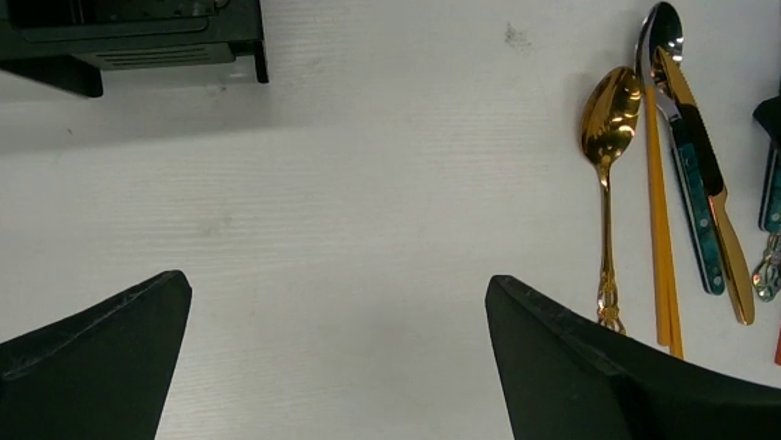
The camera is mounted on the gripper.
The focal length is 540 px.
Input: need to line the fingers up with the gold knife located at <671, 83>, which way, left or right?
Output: The gold knife located at <671, 83>? right.
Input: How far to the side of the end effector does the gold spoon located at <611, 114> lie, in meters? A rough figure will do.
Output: For the gold spoon located at <611, 114>: 0.17 m right.
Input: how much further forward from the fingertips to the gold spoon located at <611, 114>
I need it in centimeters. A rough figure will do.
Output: Roughly 19 cm ahead of the tips.
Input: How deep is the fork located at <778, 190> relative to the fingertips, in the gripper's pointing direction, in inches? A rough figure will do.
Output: 7 in in the pointing direction.
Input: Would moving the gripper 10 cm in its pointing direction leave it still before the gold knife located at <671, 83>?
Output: yes
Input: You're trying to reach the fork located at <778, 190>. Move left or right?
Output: Right for the fork located at <778, 190>.
